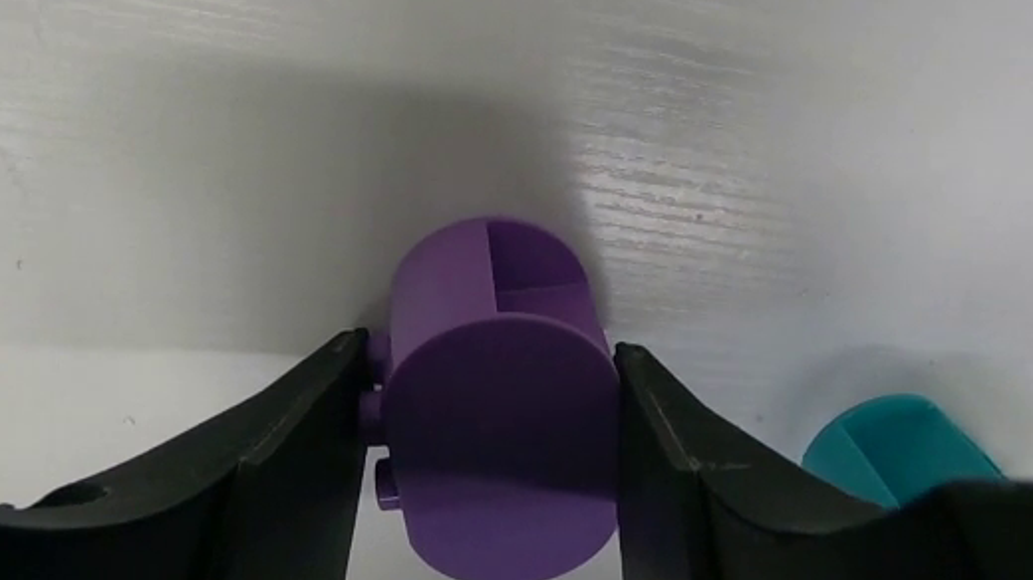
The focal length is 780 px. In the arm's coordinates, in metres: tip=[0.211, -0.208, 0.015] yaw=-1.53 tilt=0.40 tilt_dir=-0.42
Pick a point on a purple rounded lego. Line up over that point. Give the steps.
Purple rounded lego: pixel (499, 416)
Where the gripper would land: (484, 358)
Offset right in the image ≈ -0.002 m
Offset up in the image ≈ 0.011 m, after correcting for the viewing angle (in raw pixels, the point is below the landing spot)
Image right, in the arm's axes = (cos(yaw), sin(yaw)) = (cos(-1.53), sin(-1.53)) = (0.041, -0.999)
Image up, in the arm's axes = (-sin(yaw), cos(yaw)) = (0.999, 0.041)
Move = offset right × image right + offset up × image up = -0.002 × (0.041, -0.999) + 0.011 × (0.999, 0.041) = (0.011, 0.002) m
New position = tip + move = (0.211, -0.208) + (0.011, 0.002) = (0.222, -0.206) m
Length of the move = √(0.011² + 0.002²) = 0.011 m
Lined up before moving (within 0.02 m)? 0.011 < 0.02, so yes
